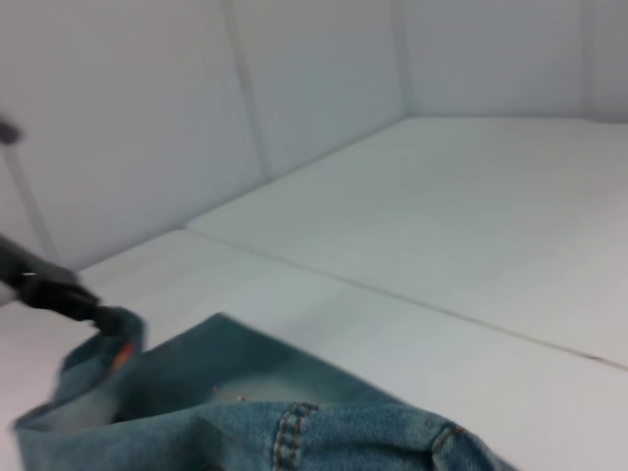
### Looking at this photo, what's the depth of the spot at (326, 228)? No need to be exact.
34 in from the camera.

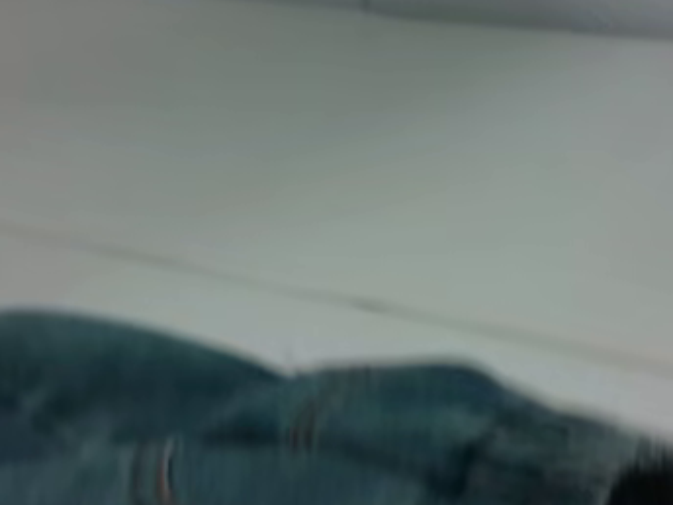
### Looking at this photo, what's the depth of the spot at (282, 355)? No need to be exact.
20 in from the camera.

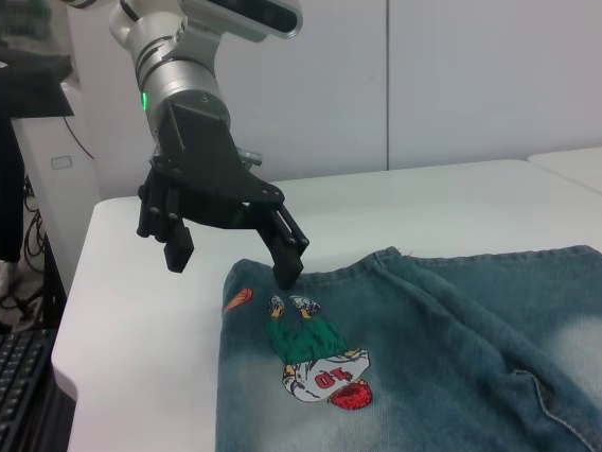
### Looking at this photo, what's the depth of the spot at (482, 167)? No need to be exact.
35 in from the camera.

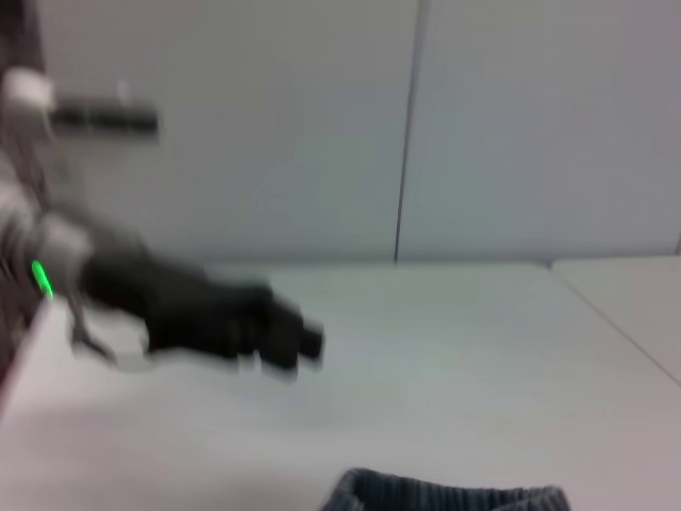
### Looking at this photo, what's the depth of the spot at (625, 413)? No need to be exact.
22 in from the camera.

